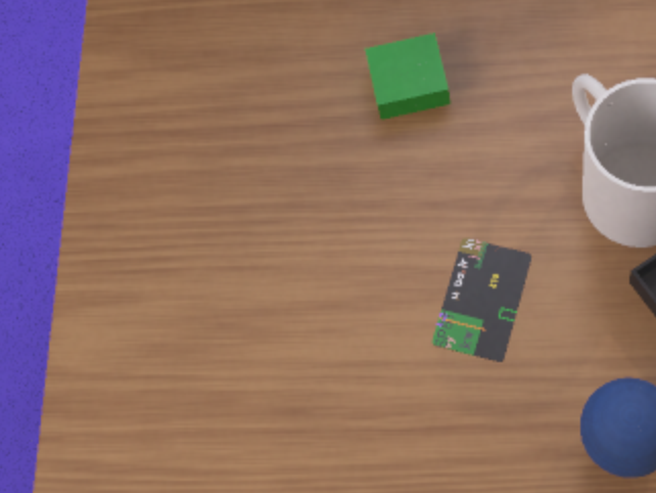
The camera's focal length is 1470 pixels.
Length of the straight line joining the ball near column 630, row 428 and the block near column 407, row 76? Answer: 13 in
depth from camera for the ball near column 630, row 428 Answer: 38 in
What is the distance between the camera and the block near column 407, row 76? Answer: 44 in
